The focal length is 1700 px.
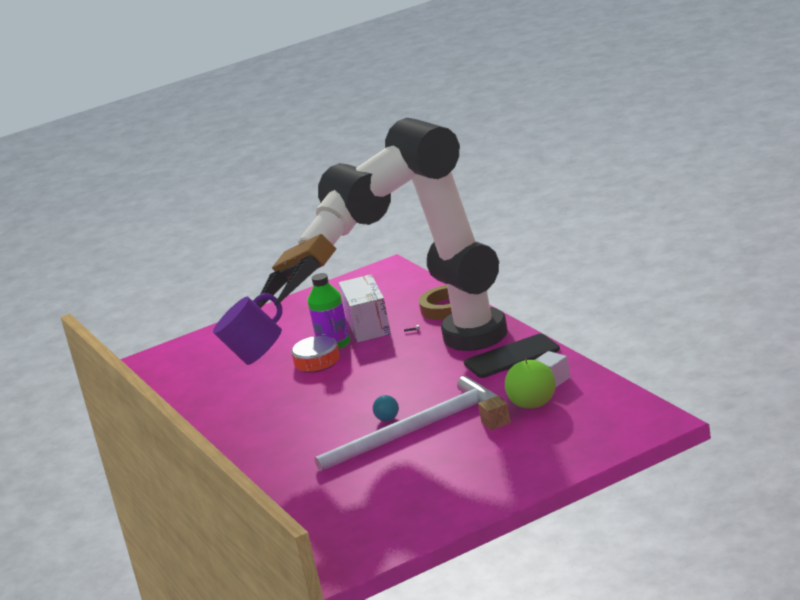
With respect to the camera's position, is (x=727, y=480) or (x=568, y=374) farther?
(x=727, y=480)

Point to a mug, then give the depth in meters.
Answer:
(249,328), 2.746 meters

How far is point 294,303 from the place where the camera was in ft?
11.052

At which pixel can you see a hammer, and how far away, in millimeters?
(407, 424), 2779 millimeters

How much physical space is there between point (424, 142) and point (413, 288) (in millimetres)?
539

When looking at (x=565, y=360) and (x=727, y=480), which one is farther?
(x=727, y=480)

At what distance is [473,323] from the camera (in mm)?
3033

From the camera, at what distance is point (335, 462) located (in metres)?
2.728

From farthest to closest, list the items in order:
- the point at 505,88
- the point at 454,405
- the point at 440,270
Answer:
the point at 505,88 > the point at 440,270 > the point at 454,405

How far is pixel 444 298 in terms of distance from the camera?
10.671ft

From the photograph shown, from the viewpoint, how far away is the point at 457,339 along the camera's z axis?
3029 mm

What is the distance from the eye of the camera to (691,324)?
4394mm

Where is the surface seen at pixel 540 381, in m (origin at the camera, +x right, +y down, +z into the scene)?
(0.228, 0.132, 2.755)

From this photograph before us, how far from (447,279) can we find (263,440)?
1.441 ft

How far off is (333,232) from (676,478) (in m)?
1.218

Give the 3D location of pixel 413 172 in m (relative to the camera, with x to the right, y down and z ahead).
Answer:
(0.023, -0.218, 2.901)

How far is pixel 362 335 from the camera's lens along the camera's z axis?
10.321 feet

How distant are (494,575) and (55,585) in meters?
1.005

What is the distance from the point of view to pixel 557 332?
4492 mm
